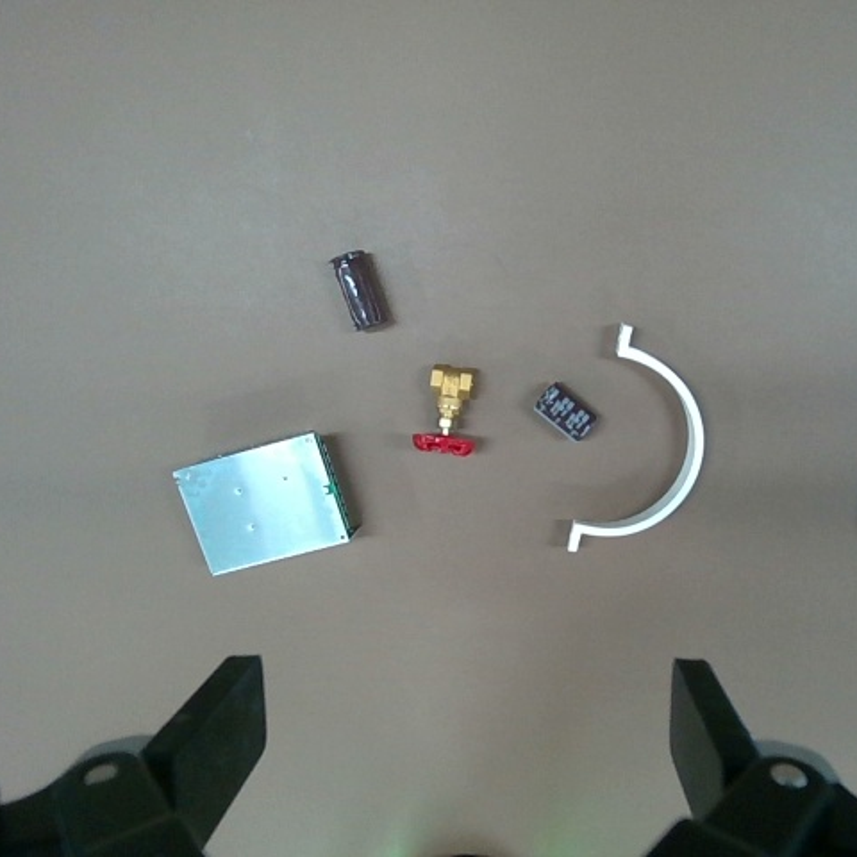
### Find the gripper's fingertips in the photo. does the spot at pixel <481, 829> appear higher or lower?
lower

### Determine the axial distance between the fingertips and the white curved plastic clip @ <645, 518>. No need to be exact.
about 42 centimeters

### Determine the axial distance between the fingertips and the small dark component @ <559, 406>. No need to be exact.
about 42 centimeters

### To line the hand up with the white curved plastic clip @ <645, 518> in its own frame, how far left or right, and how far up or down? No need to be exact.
12 centimeters to the right, 5 centimeters down

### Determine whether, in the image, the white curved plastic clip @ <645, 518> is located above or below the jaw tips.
above

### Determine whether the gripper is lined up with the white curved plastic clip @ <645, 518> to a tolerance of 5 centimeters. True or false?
false

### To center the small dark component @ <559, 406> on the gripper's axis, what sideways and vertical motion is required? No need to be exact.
5 centimeters to the right, 5 centimeters up

